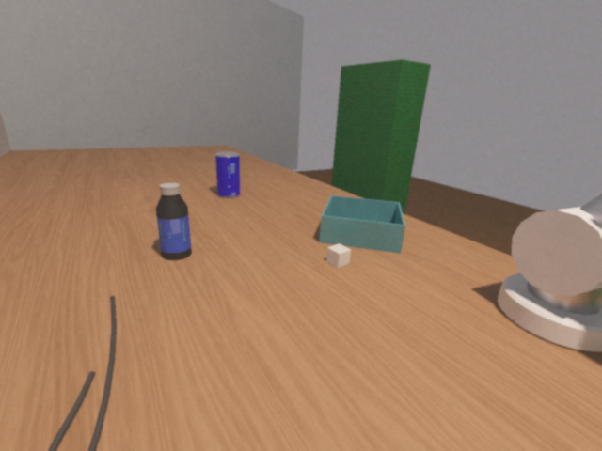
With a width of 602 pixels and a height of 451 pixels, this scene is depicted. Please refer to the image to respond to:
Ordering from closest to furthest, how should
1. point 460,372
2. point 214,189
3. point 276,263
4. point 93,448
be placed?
point 93,448
point 460,372
point 276,263
point 214,189

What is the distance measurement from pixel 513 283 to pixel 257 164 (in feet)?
3.66

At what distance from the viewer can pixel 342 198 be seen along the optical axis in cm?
75.0

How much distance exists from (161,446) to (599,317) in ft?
1.64

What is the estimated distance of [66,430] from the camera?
25.7cm

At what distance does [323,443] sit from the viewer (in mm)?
260

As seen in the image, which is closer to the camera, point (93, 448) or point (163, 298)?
point (93, 448)

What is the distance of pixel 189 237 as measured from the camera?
54.9 centimetres

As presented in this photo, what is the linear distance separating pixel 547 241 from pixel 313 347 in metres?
0.31

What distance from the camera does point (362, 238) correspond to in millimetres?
613

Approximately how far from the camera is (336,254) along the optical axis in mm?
537

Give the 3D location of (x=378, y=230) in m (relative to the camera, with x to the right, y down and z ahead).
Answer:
(0.148, 0.010, 0.601)

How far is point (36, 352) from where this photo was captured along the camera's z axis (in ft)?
1.10

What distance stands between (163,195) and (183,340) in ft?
0.82

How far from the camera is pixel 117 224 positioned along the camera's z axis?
2.226 feet

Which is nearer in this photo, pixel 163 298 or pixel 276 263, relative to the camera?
pixel 163 298

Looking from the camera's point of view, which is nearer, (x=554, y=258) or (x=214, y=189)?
(x=554, y=258)

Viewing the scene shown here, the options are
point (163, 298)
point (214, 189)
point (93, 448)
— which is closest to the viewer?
point (93, 448)

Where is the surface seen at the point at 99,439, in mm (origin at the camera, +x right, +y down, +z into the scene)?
(-162, 172, 252)

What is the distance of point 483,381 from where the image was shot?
1.077 feet

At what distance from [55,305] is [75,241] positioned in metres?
0.22

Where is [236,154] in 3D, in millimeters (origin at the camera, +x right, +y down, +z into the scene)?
(-178, -196, 867)

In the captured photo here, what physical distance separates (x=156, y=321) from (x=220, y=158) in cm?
55.2
